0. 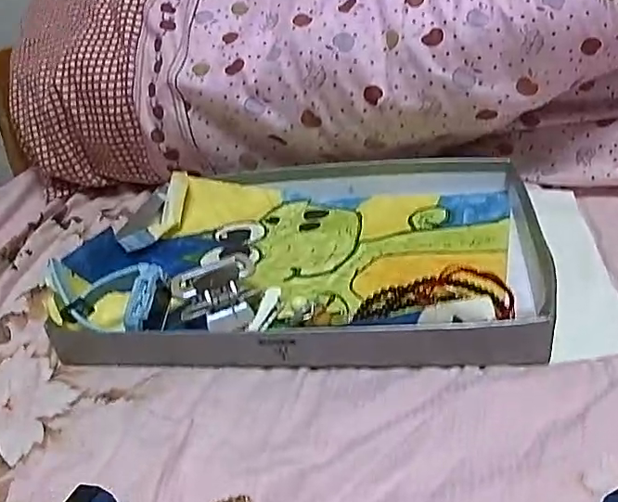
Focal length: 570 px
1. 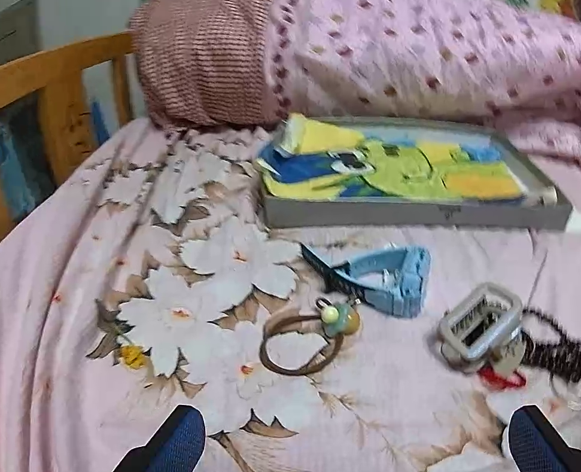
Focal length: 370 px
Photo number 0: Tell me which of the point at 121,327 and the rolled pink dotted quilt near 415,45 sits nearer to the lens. The point at 121,327.
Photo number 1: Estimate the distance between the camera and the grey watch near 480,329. Looks like 8.5 inches.
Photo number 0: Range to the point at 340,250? Approximately 18.2 inches.
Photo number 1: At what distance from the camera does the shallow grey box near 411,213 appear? It's roughly 13.6 inches from the lens.
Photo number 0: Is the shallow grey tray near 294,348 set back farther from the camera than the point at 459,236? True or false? false
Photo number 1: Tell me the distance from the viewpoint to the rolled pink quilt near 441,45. I'd say 18.5 inches.
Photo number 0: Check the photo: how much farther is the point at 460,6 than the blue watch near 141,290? By about 2.9 inches.
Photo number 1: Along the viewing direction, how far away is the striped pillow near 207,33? I'd say 20.4 inches.
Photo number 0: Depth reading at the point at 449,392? It's roughly 12.0 inches from the lens.
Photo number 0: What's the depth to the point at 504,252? It's roughly 16.6 inches from the lens.
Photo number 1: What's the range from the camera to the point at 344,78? I'd estimate 20.0 inches.
